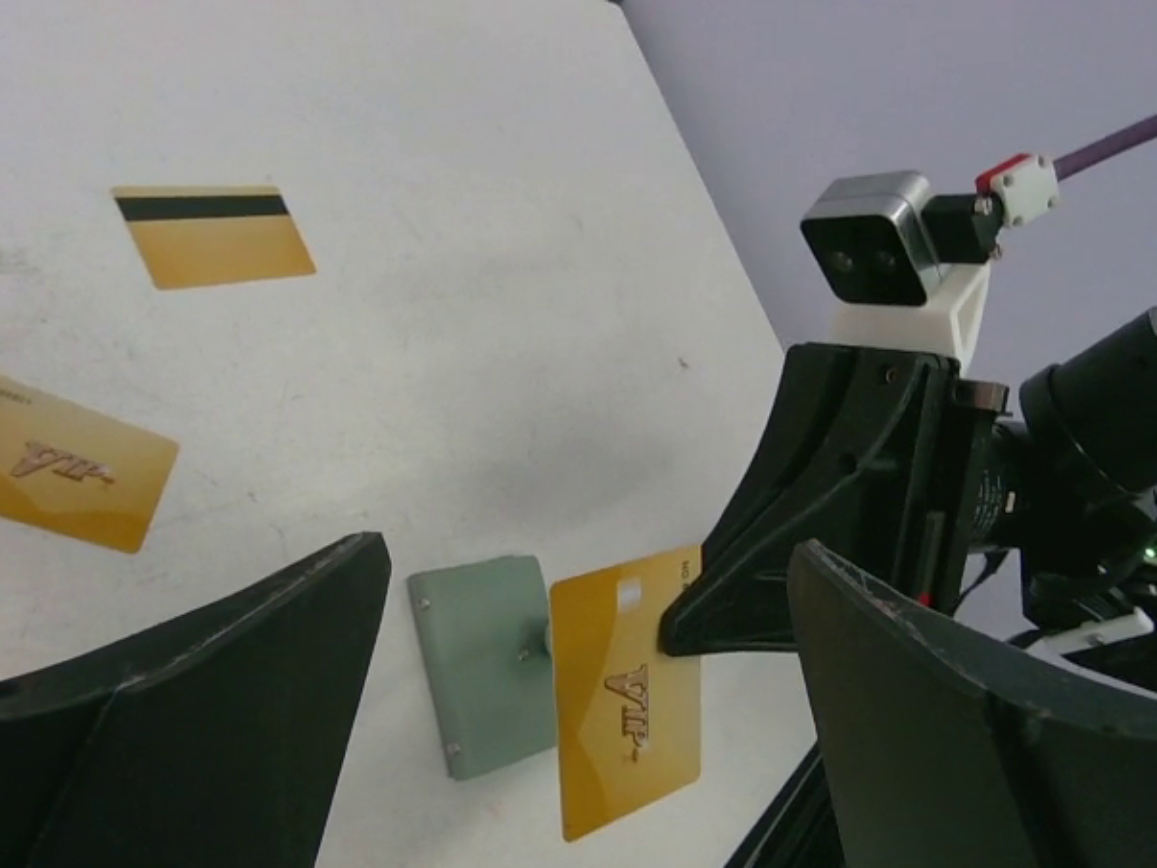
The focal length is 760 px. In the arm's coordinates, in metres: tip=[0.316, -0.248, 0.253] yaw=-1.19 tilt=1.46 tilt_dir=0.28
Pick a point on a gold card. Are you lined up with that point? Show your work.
Gold card: pixel (626, 692)
Where the gripper would land, going straight down: (193, 727)
Error right in the image ~ 0.070 m
Error up in the image ~ -0.003 m
Image right, in the arm's axes = (cos(yaw), sin(yaw)) = (cos(-1.19), sin(-1.19)) = (0.372, -0.928)
Image up, in the arm's axes = (-sin(yaw), cos(yaw)) = (0.928, 0.372)
Move = error right * image right + error up * image up = 0.070 * (0.372, -0.928) + (-0.003) * (0.928, 0.372) = (0.023, -0.066) m
Goal = tip + move = (0.316, -0.248) + (0.023, -0.066) = (0.339, -0.314) m
Length of the move = sqrt(0.023**2 + (-0.066)**2) = 0.070 m
Lined up (within 0.02 m)? 0.070 >= 0.02, so no
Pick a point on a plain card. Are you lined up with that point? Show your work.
Plain card: pixel (70, 463)
Where the gripper would land, going straight down: (193, 727)
Error right in the image ~ -0.074 m
Error up in the image ~ 0.090 m
Image right, in the arm's axes = (cos(yaw), sin(yaw)) = (cos(-1.19), sin(-1.19)) = (0.372, -0.928)
Image up, in the arm's axes = (-sin(yaw), cos(yaw)) = (0.928, 0.372)
Move = error right * image right + error up * image up = -0.074 * (0.372, -0.928) + 0.090 * (0.928, 0.372) = (0.056, 0.102) m
Goal = tip + move = (0.316, -0.248) + (0.056, 0.102) = (0.372, -0.146) m
Length of the move = sqrt(0.056**2 + 0.102**2) = 0.116 m
Lined up (within 0.02 m)? 0.116 >= 0.02, so no
